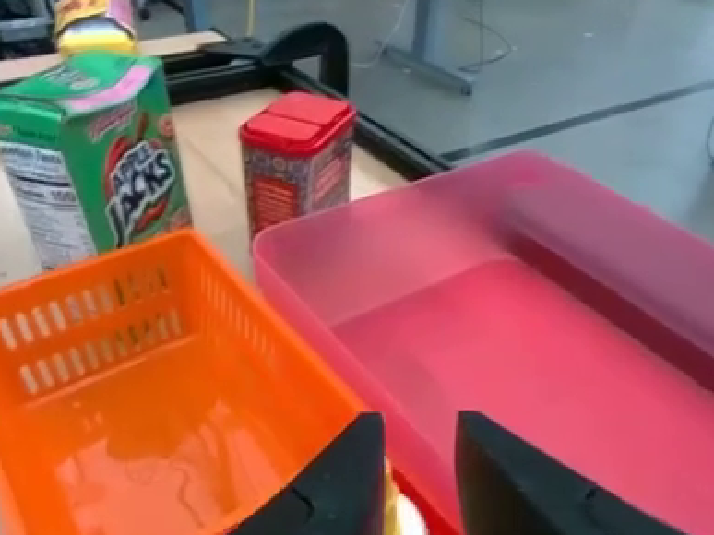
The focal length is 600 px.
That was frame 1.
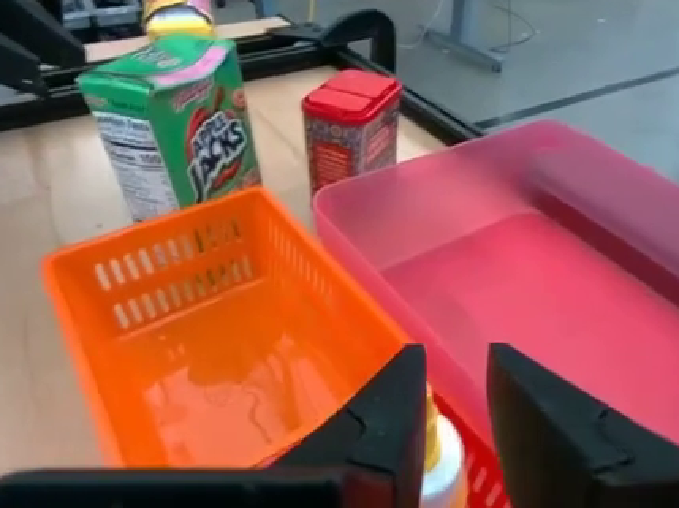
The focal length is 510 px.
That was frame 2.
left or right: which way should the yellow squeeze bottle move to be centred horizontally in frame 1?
right
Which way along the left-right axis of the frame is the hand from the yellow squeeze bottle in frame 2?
right
